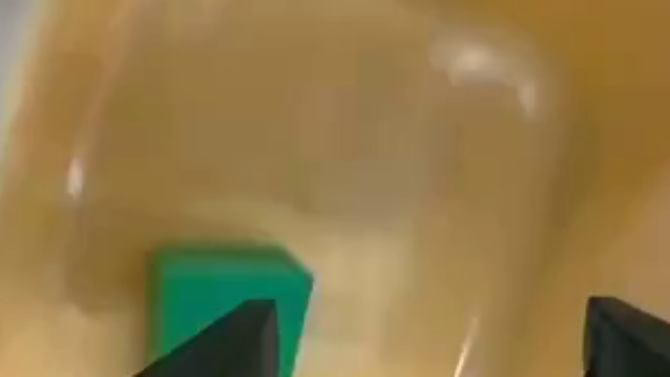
Q: Give me the range from the camera to the point at (442, 253).
A: 7.3 in
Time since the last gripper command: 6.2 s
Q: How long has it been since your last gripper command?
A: It has been 6.2 seconds since my last gripper command.
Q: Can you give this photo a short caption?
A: Green block in a clear container
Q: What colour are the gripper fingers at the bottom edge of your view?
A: The gripper fingers are black.
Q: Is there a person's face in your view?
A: No, I don't see anyone's face.
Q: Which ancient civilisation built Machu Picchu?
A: The Inca
